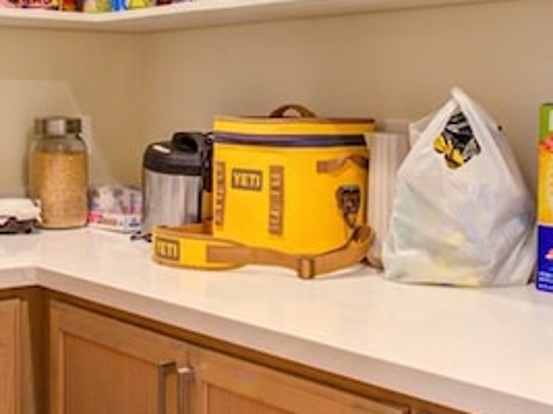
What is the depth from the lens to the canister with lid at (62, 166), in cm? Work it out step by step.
Opposite edges: (58, 115), (57, 230)
Real size parallel to the image plane: about 31.1 cm
Apparent size = sqrt((58 - 57)^2 + (230 - 115)^2) = 115 px
Focal length: about 1030 px
Distance = focal length * real size / apparent size = 1030 * 31.1 / 115 = 278.5 cm
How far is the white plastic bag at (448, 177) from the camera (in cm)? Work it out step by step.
Opposite edges: (457, 89), (457, 288)
Real size parallel to the image plane: about 36.5 cm
Apparent size = 288 - 89 = 199 px
Distance = focal length * real size / apparent size = 1030 * 36.5 / 199 = 188.9 cm
